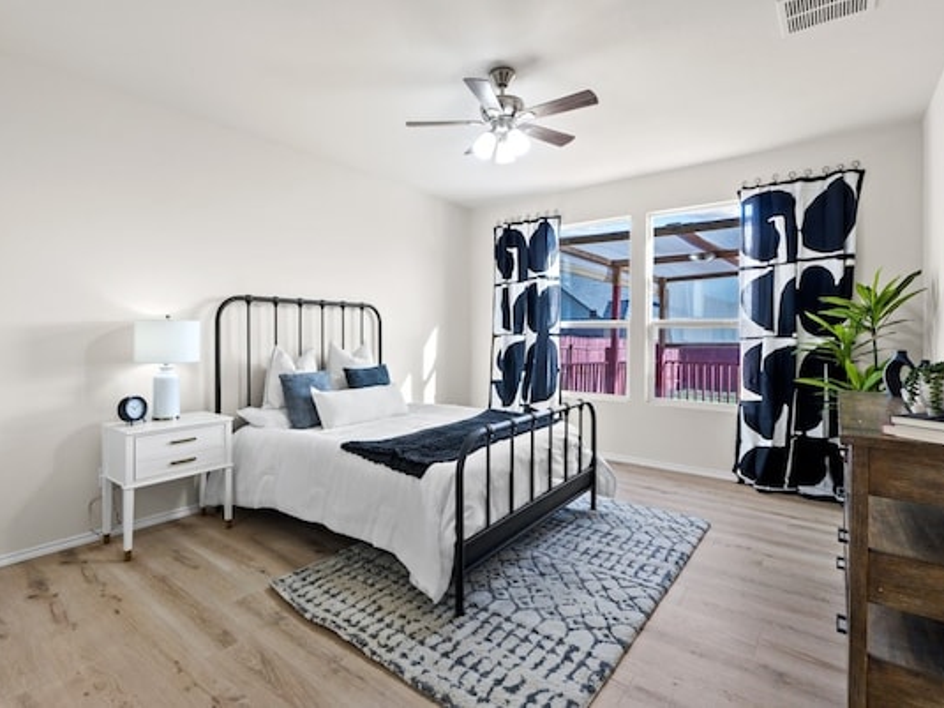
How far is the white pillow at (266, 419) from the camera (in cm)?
340.8
